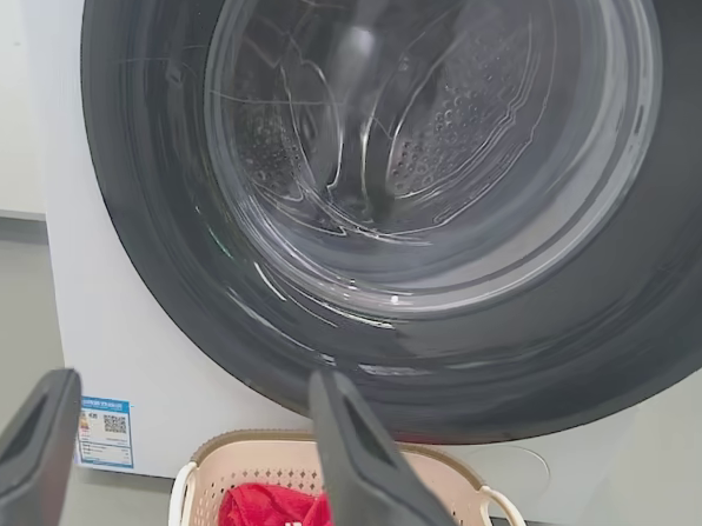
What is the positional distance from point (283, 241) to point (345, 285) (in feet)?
0.223

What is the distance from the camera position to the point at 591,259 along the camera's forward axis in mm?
494

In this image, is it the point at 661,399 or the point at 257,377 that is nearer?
the point at 257,377

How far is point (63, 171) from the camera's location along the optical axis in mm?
460

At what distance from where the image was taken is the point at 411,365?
0.512 metres

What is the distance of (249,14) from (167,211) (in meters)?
0.162

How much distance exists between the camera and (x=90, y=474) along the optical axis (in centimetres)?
62.5

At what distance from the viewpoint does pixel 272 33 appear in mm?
469

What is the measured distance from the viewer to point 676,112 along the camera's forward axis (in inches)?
18.11

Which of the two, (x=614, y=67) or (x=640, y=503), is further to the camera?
(x=640, y=503)

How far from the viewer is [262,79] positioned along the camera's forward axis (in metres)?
0.482

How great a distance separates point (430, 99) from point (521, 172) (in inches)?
3.80

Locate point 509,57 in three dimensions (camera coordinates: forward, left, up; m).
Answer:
(0.492, -0.115, 0.153)

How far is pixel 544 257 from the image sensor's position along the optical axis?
1.669ft

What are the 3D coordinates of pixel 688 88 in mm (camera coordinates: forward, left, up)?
(453, -219, 113)

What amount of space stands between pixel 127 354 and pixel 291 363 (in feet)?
0.574

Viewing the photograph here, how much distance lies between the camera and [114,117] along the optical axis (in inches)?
16.66

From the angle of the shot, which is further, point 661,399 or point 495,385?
point 661,399

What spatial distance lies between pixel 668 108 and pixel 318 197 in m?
0.253

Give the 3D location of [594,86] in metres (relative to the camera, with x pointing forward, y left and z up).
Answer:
(0.486, -0.172, 0.126)

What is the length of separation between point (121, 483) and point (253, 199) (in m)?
0.388
